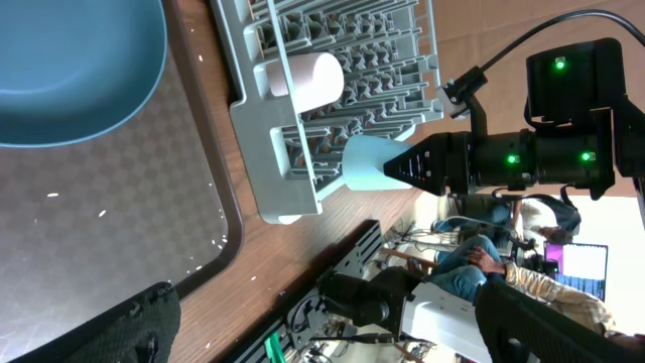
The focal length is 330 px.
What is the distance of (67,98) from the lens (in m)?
0.27

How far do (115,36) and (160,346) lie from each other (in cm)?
30.2

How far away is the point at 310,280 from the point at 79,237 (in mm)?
329

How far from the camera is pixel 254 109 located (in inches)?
14.86

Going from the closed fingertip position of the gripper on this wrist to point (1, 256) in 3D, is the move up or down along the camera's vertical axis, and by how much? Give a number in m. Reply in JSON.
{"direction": "down", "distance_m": 0.021}

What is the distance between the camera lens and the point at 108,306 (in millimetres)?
297

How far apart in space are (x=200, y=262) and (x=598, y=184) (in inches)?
15.90

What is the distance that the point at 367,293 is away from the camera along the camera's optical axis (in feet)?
1.51

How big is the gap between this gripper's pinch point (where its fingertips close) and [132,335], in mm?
48

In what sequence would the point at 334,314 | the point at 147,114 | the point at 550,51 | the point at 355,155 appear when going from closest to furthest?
the point at 550,51 → the point at 147,114 → the point at 355,155 → the point at 334,314

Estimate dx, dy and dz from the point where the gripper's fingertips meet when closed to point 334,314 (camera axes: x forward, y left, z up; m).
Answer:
(0.440, -0.016, -0.182)

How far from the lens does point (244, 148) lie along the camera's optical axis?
0.41 m

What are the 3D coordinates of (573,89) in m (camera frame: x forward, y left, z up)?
(0.282, -0.217, 0.081)

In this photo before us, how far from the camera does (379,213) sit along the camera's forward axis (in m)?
0.72

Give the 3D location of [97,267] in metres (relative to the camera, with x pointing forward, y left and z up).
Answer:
(0.290, 0.203, -0.076)

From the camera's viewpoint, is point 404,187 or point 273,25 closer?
point 273,25

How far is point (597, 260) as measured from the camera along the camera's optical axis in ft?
8.22

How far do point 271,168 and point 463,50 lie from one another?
0.63 m

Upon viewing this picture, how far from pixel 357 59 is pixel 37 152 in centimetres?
48.7

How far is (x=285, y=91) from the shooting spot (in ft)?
1.18

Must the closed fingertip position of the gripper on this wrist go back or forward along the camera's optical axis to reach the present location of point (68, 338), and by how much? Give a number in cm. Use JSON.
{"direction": "back", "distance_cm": 3.3}

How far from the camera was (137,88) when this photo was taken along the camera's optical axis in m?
0.28

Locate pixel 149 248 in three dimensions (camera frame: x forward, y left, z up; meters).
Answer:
(0.325, 0.175, -0.066)

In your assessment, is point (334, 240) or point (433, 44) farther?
point (433, 44)

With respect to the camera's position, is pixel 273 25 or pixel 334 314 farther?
pixel 334 314

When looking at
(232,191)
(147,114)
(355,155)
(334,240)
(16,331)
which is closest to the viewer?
(16,331)

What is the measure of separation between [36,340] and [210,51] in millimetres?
316
